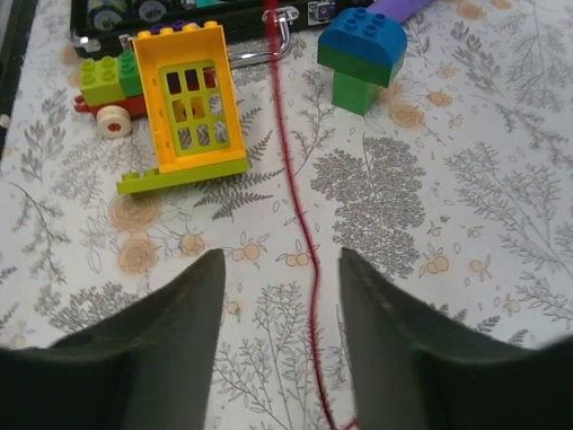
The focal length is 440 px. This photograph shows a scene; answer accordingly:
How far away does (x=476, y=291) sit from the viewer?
11.69 inches

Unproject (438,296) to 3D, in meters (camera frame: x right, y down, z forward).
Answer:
(0.101, 0.054, 0.296)

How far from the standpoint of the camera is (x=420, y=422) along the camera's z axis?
64 mm

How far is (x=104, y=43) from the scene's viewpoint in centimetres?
40.4

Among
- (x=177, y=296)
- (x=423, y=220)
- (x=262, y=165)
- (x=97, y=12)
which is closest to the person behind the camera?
(x=177, y=296)

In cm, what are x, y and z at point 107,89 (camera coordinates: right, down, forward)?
(-14.4, -10.1, 35.3)

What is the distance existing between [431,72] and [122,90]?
0.278 metres

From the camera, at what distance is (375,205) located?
1.100 feet

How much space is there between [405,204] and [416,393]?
282 mm

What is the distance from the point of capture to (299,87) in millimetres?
408

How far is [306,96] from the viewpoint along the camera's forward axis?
0.401 m

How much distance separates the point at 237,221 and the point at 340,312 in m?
0.100

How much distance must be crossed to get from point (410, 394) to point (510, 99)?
393mm

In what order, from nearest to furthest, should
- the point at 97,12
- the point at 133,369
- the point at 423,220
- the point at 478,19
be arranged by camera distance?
the point at 133,369
the point at 423,220
the point at 97,12
the point at 478,19

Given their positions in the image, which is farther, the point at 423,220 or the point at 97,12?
the point at 97,12

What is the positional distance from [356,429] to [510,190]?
0.211 m

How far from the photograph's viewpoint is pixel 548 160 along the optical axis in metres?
0.354

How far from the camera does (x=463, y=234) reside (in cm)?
32.0

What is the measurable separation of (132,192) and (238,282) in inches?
4.62

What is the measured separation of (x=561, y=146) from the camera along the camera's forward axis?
0.361 m

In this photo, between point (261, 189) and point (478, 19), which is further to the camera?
point (478, 19)

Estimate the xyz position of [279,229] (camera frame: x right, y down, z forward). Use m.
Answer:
(-0.005, 0.011, 0.327)

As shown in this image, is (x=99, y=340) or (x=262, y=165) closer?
(x=99, y=340)
